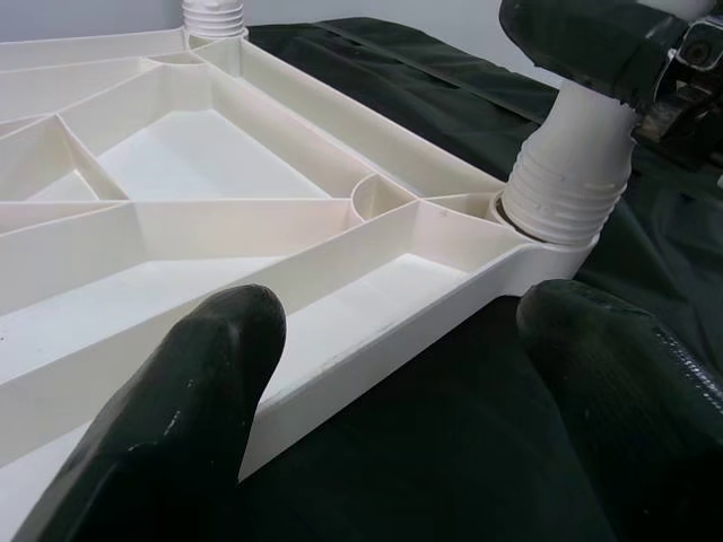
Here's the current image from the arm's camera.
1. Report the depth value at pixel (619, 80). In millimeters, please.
Looking through the camera, pixel (619, 80) is about 140 millimeters away.
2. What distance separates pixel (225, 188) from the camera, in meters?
From the viewpoint of this photo, pixel (225, 188) is 0.261 meters away.
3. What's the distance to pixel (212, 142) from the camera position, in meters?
From the lens, pixel (212, 142) is about 0.300 meters away.
